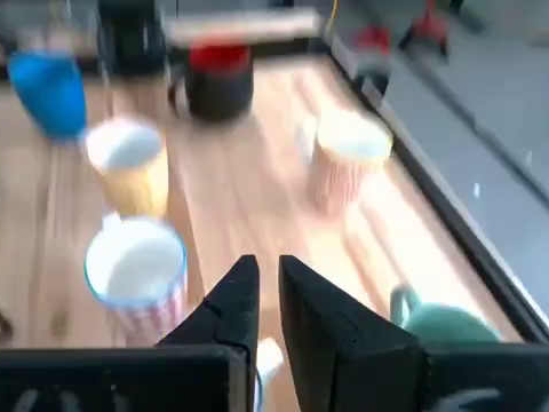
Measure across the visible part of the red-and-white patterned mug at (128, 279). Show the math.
Real size ≈ 8.2 cm
Endpoints: (85, 276), (186, 283)
Size in the image = sqrt((186 - 85)^2 + (283 - 276)^2) = 101 px
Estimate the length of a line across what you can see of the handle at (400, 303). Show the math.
Real size ≈ 2.9 cm
Endpoints: (391, 315), (412, 291)
Size in the image = sqrt((412 - 391)^2 + (315 - 291)^2) = 32 px
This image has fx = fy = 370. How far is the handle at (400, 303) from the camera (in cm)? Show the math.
Depth = focal length * real size / size in the image = 370 * 2.9 / 32 = 33.5 cm
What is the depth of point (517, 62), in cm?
243.4
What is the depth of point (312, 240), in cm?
46.1
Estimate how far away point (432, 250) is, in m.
0.46
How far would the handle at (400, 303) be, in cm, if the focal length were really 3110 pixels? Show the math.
Depth = focal length * real size / size in the image = 3110 * 2.9 / 32 = 281.8 cm
